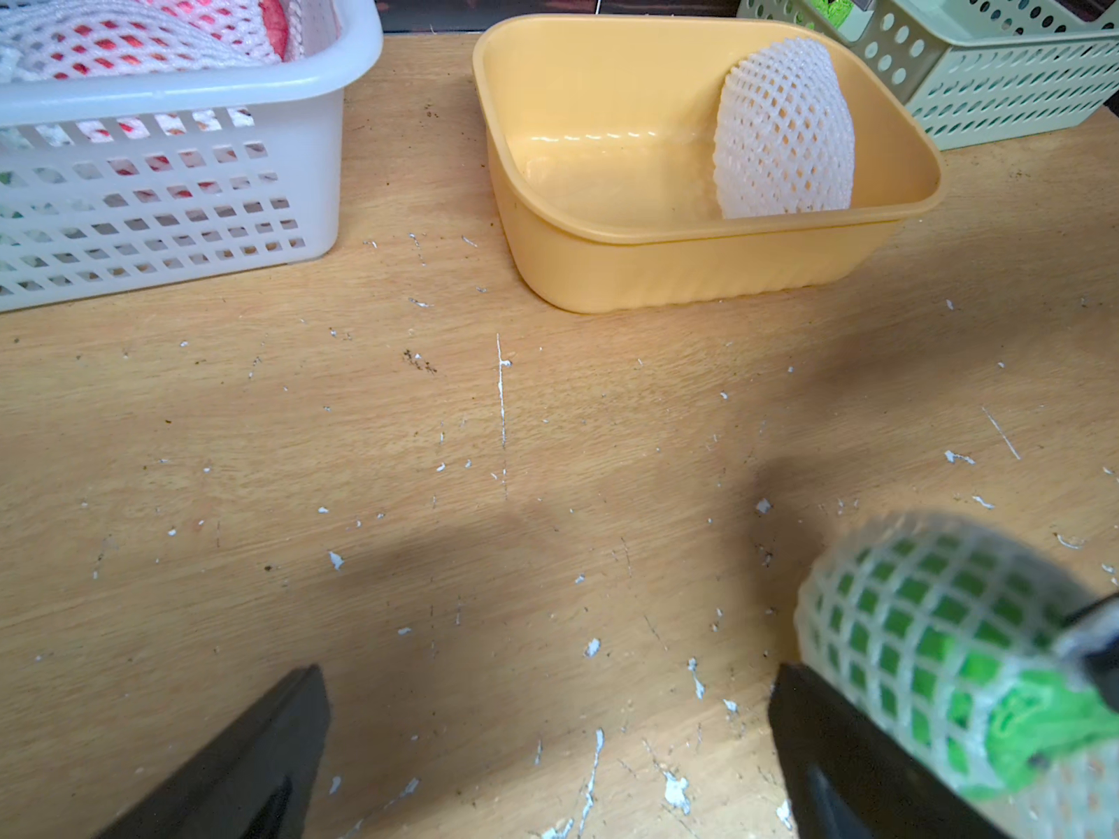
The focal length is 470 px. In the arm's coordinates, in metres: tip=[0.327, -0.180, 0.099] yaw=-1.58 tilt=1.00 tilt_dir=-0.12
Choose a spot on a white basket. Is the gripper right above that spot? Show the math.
White basket: pixel (3, 211)
Going straight down, the gripper lands at: (502, 700)
Gap right in the picture: about -0.185 m
Gap up in the picture: about 0.141 m
Picture right, in the arm's axes = (cos(yaw), sin(yaw)) = (cos(-1.58), sin(-1.58)) = (-0.009, -1.000)
Picture up, in the arm's axes = (-sin(yaw), cos(yaw)) = (1.000, -0.009)
Move = gap right * picture right + gap up * picture up = -0.185 * (-0.009, -1.000) + 0.141 * (1.000, -0.009) = (0.143, 0.184) m
Goal = tip + move = (0.327, -0.180) + (0.143, 0.184) = (0.470, 0.004) m
Distance to move = sqrt(0.143^2 + 0.184^2) = 0.233 m
Lined up (within 0.02 m)? 0.233 >= 0.02, so no
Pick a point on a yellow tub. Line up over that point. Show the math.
Yellow tub: pixel (596, 91)
Going straight down, the gripper lands at: (502, 700)
Gap right in the picture: about 0.043 m
Gap up in the picture: about 0.306 m
Picture right, in the arm's axes = (cos(yaw), sin(yaw)) = (cos(-1.58), sin(-1.58)) = (-0.009, -1.000)
Picture up, in the arm's axes = (-sin(yaw), cos(yaw)) = (1.000, -0.009)
Move = gap right * picture right + gap up * picture up = 0.043 * (-0.009, -1.000) + 0.306 * (1.000, -0.009) = (0.306, -0.046) m
Goal = tip + move = (0.327, -0.180) + (0.306, -0.046) = (0.633, -0.226) m
Distance to move = sqrt(0.306^2 + (-0.046)^2) = 0.309 m
Lined up already (within 0.02 m)? 0.309 >= 0.02, so no
